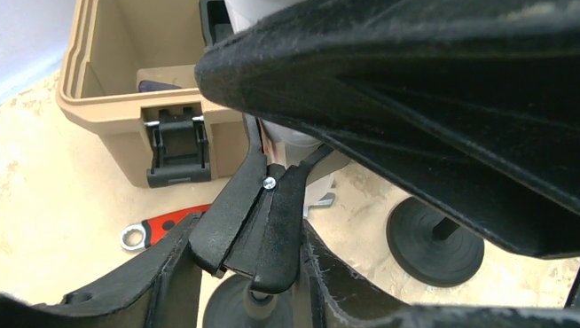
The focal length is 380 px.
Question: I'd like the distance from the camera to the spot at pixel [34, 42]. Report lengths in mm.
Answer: ~521 mm

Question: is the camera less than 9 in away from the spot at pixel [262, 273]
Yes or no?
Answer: Yes

